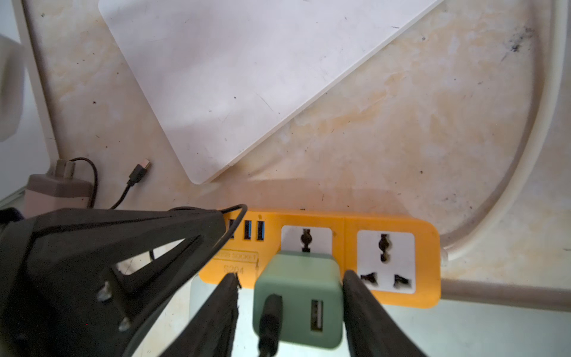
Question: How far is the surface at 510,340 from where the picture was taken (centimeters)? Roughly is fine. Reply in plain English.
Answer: From the viewpoint of this photo, the surface at 510,340 is 12 centimeters away.

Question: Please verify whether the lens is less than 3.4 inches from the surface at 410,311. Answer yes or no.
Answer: no

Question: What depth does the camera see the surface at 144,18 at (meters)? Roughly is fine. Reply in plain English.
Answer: Relative to the camera, the surface at 144,18 sits at a depth of 0.20 meters.

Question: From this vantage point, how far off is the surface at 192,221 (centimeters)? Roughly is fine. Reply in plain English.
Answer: The camera sees the surface at 192,221 at a depth of 12 centimeters.

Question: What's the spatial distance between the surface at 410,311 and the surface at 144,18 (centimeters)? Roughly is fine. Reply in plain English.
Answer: The actual distance between the surface at 410,311 and the surface at 144,18 is close to 33 centimeters.

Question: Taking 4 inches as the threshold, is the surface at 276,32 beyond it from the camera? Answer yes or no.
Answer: yes

